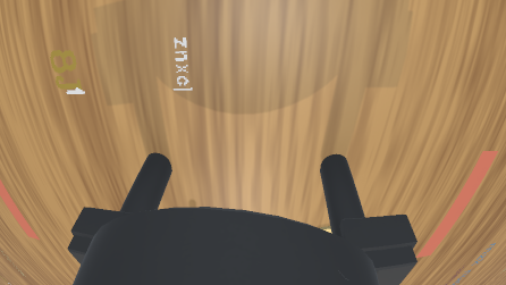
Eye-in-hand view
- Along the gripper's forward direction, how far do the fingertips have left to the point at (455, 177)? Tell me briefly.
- The point at (455, 177): 0.6 cm.
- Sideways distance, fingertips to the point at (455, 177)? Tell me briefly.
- Something like 10.3 cm to the right.
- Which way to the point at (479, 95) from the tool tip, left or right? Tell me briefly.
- Right!
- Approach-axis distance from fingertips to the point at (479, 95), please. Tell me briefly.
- The point at (479, 95): 0.6 cm.
